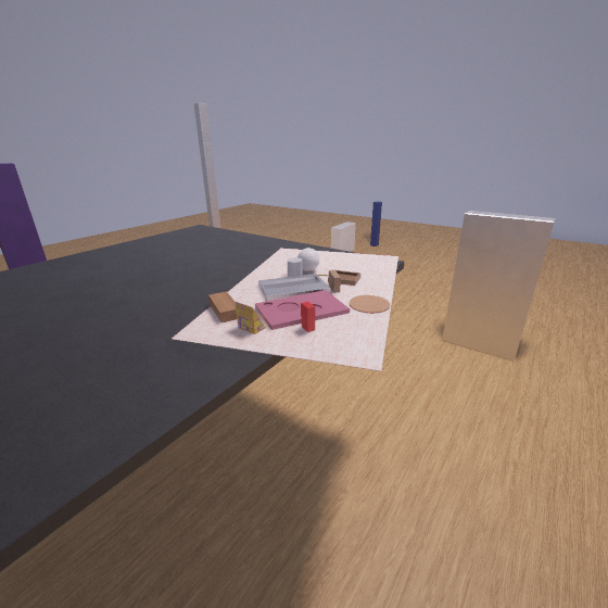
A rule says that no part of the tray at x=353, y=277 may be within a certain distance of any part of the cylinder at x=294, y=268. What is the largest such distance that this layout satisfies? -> About 8.6 cm
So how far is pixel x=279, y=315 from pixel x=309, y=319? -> About 9.2 cm
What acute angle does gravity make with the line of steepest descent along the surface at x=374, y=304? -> About 90°
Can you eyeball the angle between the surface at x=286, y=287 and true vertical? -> About 85°
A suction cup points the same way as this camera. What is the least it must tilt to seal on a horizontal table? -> About 65°
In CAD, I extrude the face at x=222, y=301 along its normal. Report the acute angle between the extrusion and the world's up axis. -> About 1°
